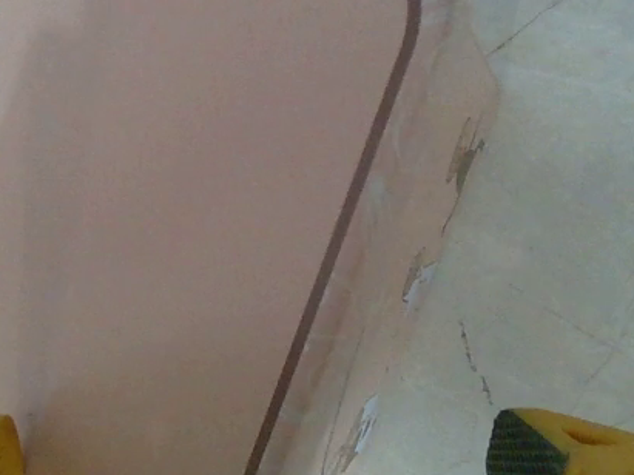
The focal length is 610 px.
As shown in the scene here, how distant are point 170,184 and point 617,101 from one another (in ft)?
0.349

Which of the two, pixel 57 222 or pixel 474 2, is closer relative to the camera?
pixel 57 222

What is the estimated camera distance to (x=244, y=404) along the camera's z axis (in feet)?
0.258

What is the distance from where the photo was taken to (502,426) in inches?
3.70

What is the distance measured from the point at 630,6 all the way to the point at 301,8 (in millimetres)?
97

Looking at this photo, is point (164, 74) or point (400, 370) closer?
point (164, 74)

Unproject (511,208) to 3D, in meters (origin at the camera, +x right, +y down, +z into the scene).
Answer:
(0.045, -0.007, 0.148)

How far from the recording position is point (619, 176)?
0.141 metres

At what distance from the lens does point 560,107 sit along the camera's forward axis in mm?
144

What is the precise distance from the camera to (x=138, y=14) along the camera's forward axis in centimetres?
8.2

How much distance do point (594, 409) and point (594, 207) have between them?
0.045m

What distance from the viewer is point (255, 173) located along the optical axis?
77 millimetres

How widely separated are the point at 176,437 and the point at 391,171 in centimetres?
4.6

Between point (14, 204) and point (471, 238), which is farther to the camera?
point (471, 238)

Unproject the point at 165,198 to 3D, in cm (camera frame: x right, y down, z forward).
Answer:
(-2.1, -0.5, 8.2)

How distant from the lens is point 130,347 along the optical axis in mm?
84

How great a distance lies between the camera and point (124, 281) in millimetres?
84

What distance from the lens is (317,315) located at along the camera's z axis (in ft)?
0.246

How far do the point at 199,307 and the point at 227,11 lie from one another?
3.9cm

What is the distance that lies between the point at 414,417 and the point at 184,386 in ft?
0.300

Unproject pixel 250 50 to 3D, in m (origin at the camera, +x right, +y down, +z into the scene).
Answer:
(-0.009, -0.024, 0.077)
